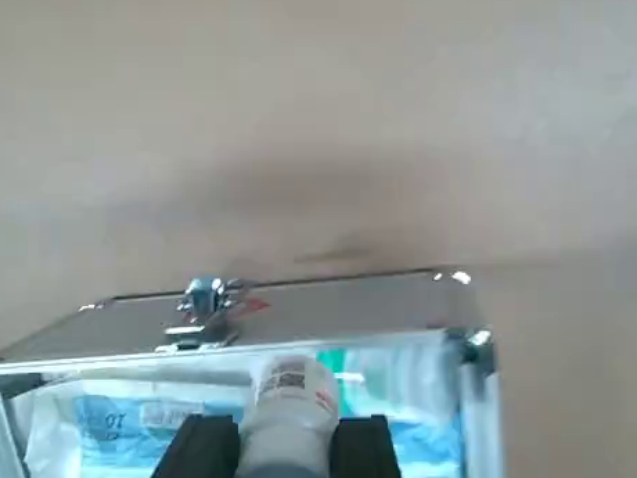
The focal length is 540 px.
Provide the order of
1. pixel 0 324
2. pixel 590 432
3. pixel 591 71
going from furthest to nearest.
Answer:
1. pixel 0 324
2. pixel 590 432
3. pixel 591 71

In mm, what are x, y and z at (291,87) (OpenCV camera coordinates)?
(-16, -88, 319)

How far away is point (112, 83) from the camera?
338 mm

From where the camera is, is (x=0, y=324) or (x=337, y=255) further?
(x=0, y=324)

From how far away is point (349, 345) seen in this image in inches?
8.63

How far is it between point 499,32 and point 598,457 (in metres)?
0.26

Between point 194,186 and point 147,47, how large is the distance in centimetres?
8.7

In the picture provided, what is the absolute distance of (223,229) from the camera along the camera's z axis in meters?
0.34

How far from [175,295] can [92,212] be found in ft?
0.26

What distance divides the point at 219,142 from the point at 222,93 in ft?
0.09

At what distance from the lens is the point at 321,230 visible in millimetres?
328

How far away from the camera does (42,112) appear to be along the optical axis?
35.0cm

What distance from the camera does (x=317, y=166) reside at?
32.3cm

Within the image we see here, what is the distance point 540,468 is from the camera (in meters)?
0.33

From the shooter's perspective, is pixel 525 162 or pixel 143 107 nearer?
pixel 525 162

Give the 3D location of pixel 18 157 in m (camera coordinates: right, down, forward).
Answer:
(-0.199, -0.054, 0.359)

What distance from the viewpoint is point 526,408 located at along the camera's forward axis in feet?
1.06
